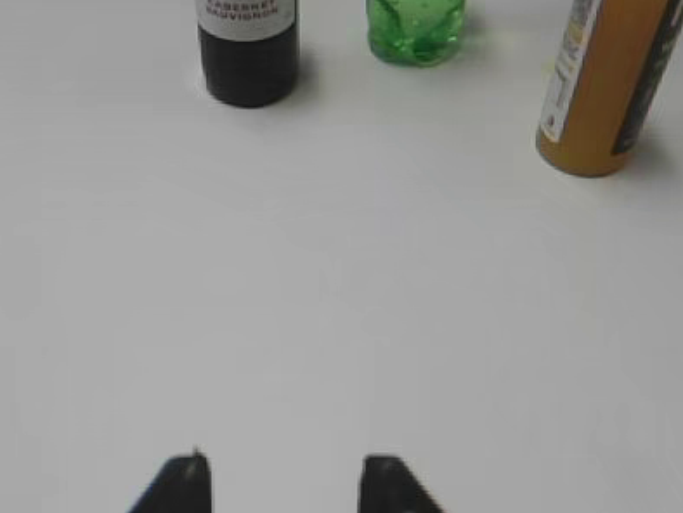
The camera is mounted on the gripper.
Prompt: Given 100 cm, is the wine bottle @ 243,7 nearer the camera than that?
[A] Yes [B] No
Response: [A] Yes

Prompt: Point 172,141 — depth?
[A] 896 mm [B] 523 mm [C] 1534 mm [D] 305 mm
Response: [B] 523 mm

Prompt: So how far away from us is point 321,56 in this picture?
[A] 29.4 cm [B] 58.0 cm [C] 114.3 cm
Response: [B] 58.0 cm

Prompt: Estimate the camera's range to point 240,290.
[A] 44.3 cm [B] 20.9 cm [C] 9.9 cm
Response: [A] 44.3 cm

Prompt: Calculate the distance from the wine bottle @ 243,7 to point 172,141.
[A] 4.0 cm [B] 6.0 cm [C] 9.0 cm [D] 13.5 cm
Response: [C] 9.0 cm

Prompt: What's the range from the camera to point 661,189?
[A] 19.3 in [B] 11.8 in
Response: [A] 19.3 in

